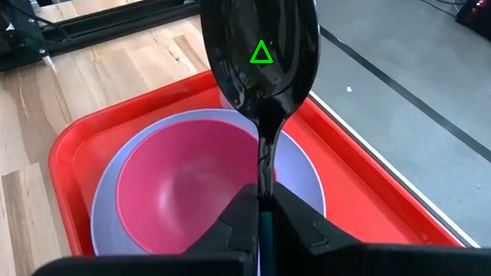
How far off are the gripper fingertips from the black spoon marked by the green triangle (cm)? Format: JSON {"estimate_cm": 5.2}
